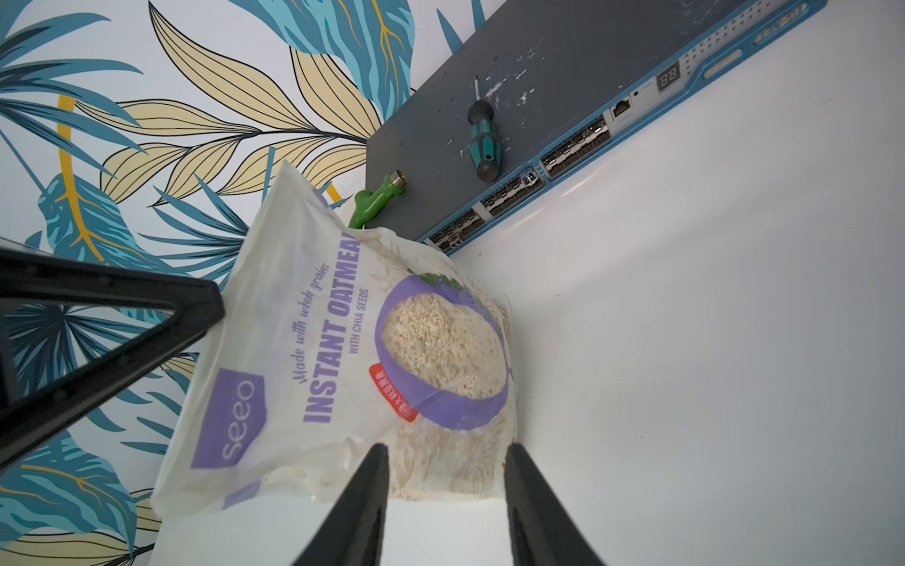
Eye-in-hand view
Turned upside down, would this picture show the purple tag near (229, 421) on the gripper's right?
yes
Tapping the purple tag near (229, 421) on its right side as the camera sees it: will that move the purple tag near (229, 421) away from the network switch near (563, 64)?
yes
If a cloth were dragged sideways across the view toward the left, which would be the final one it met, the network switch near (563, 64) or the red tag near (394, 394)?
the red tag
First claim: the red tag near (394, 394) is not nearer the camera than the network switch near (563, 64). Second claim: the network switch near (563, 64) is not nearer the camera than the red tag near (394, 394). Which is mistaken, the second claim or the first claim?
the first claim
